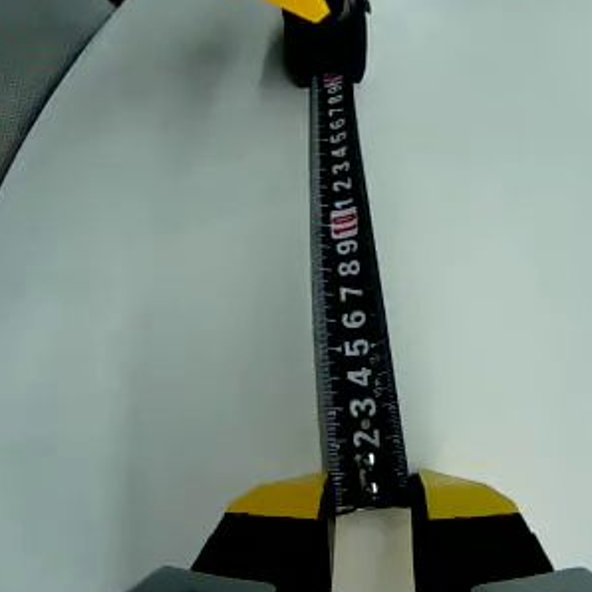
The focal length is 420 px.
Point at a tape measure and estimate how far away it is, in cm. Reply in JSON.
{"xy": [364, 444], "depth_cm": 11.2}
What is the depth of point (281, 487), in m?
0.093
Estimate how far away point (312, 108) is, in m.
0.191
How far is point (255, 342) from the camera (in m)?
0.150
